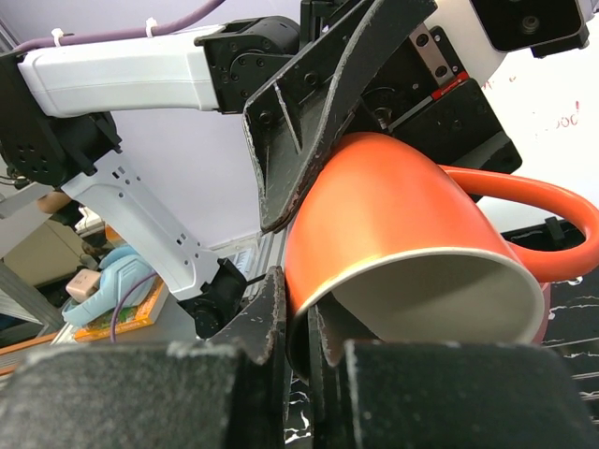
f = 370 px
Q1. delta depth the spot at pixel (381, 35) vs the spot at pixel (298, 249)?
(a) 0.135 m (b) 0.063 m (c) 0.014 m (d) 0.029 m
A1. d

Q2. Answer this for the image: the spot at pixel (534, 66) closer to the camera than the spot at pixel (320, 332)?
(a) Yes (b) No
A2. b

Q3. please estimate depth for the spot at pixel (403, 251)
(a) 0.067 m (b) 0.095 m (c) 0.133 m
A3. b

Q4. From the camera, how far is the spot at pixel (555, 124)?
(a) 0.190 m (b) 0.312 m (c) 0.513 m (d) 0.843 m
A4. c

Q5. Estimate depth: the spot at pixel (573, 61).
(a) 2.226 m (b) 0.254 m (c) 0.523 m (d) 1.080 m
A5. c

